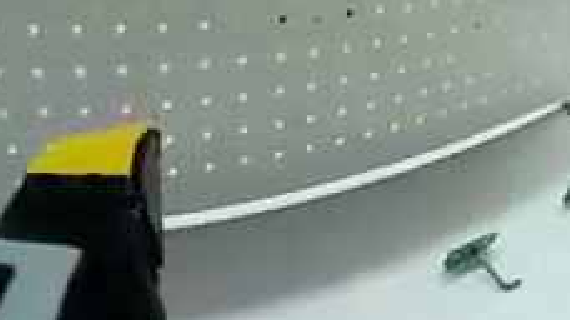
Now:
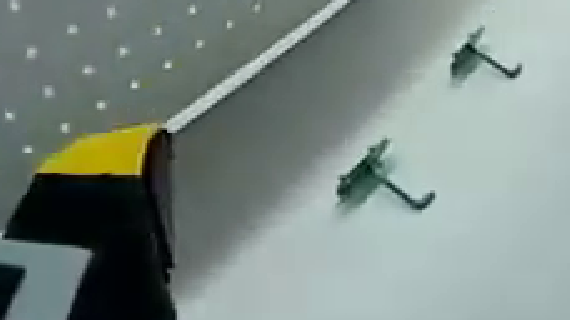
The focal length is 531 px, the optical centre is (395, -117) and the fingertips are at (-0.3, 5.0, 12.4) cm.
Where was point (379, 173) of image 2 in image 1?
[482, 257]
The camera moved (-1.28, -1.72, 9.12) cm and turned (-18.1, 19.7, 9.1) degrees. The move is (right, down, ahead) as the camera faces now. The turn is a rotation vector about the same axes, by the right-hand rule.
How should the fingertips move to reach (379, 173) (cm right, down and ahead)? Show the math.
Match in image 1: (482, 257)
Lens distortion: too large to triangulate
Estimated depth ≈ 26.5 cm
Right of the camera ≈ -0.9 cm
Down from the camera ≈ 16.2 cm
Offset = (right, down, depth) - fingertips = (-0.9, 16.2, 26.5) - (-0.3, 5.0, 12.4) = (-0.6, 11.2, 14.1) cm
Is that point where the fingertips would close? no
